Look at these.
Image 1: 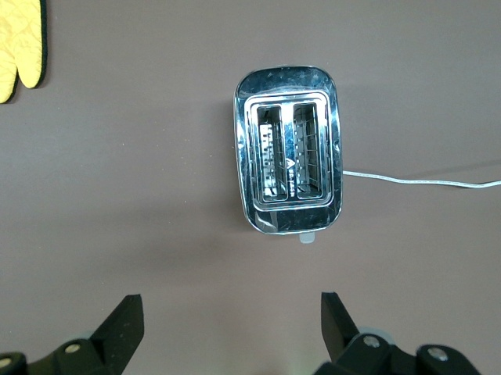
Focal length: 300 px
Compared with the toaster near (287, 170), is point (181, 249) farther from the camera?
Yes.
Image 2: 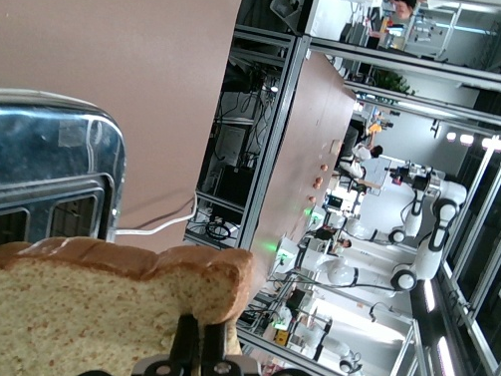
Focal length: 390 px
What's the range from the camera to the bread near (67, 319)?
15.8 centimetres.
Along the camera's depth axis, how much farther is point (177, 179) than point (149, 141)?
13.7 centimetres.
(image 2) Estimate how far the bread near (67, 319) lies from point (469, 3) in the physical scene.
67.2 centimetres.
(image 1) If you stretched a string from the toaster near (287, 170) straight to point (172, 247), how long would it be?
33.7 centimetres.
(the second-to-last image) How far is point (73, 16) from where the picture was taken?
59.0 centimetres.
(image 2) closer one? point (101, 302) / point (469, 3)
Point (101, 302).
